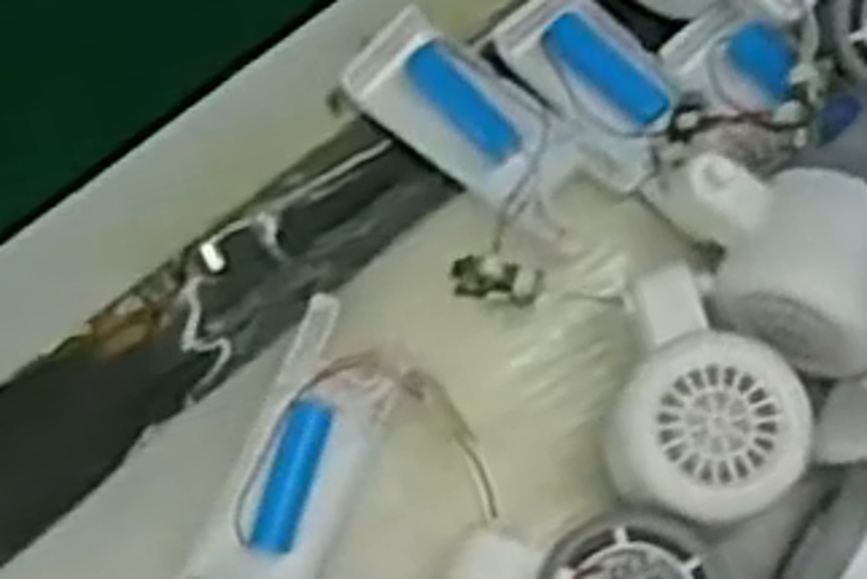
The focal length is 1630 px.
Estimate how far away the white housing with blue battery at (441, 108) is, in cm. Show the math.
Edges: (367, 45), (552, 189)
Physical size ≈ 8.1 cm
Size in the image = sqrt((552 - 367)^2 + (189 - 45)^2) = 234 px
Depth = focal length * physical size / size in the image = 1630 * 8.1 / 234 = 56.4 cm
